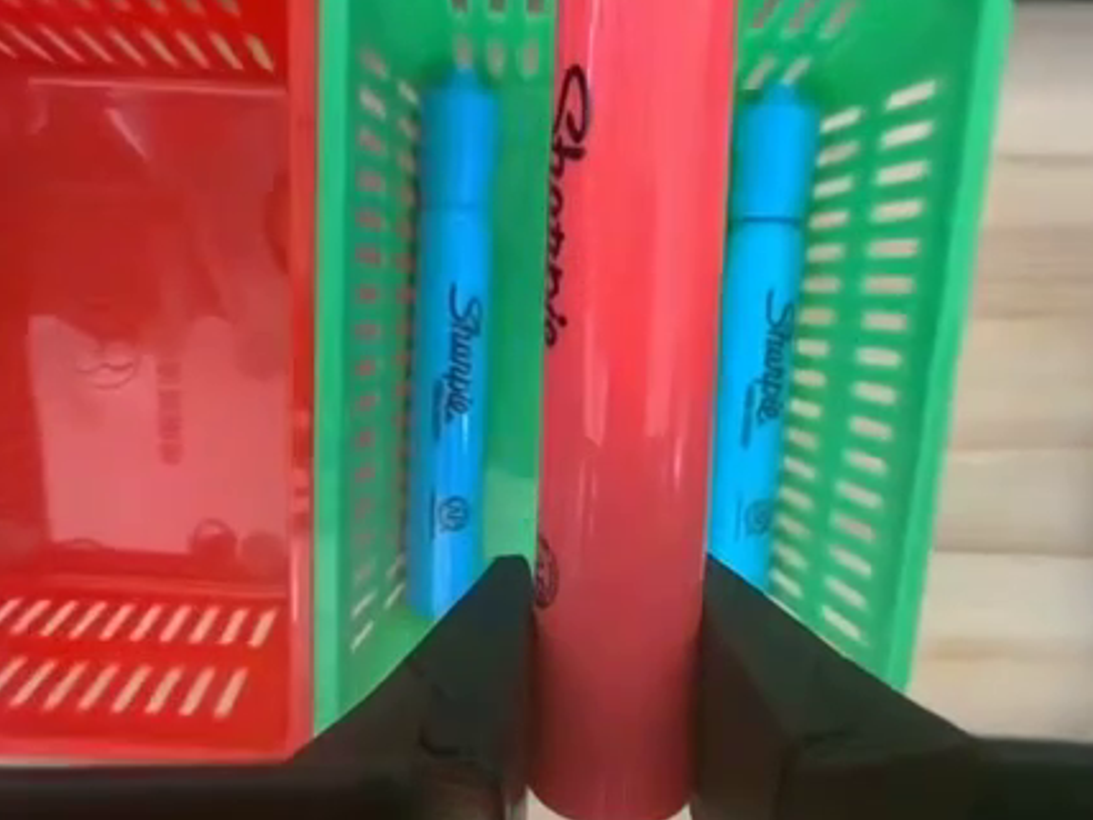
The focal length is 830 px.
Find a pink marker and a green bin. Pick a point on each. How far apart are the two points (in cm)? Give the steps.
Pink marker: at (634, 292), depth ≈ 7.9 cm
Green bin: at (953, 292), depth ≈ 14.4 cm
Offset in the image plane ≈ 6.7 cm
Depth offset = 14.4 - 7.9 = 6.5 cm
Straight-line distance = √(offset in the image plane² + depth offset²) = √(6.7² + 6.5²) = 9.3 cm
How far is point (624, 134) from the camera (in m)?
0.08
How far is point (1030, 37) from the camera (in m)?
0.18
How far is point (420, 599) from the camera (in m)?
0.19
